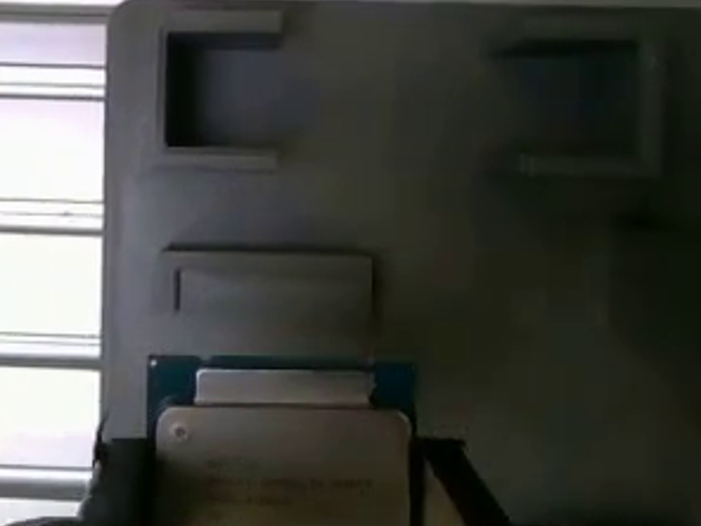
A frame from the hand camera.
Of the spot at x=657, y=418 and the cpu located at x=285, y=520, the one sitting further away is the spot at x=657, y=418.
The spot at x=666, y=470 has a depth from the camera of 29 cm.
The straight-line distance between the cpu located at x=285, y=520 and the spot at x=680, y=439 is 17 cm.
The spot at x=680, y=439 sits 29 cm from the camera.
